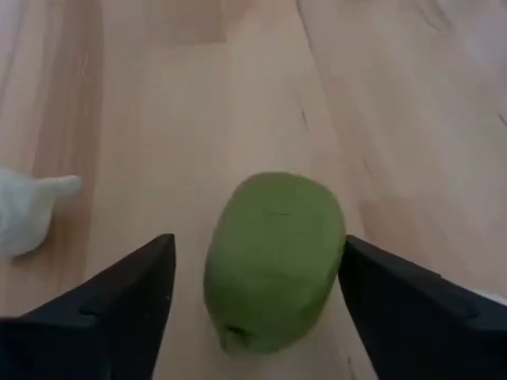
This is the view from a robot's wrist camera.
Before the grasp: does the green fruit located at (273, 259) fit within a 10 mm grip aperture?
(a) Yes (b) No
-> b
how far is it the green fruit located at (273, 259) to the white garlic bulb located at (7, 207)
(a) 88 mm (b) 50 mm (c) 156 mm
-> a
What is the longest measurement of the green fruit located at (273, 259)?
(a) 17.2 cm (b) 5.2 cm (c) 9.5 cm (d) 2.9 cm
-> b
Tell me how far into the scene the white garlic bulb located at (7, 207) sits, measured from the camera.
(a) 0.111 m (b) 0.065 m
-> a
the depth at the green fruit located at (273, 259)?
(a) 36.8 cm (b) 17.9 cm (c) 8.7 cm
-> c
